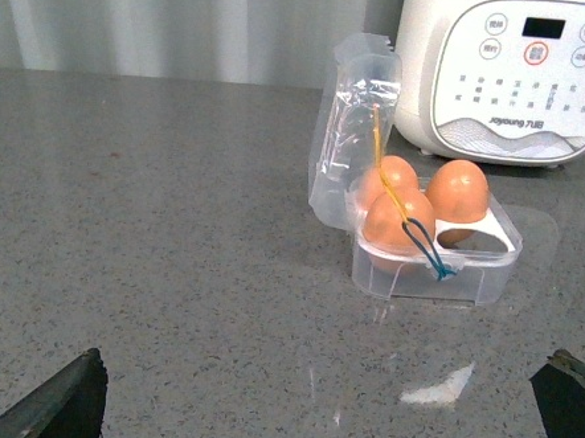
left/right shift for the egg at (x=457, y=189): Right by 0.109 meters.
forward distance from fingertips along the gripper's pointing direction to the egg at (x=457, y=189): 0.238 meters.
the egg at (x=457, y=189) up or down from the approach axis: Down.
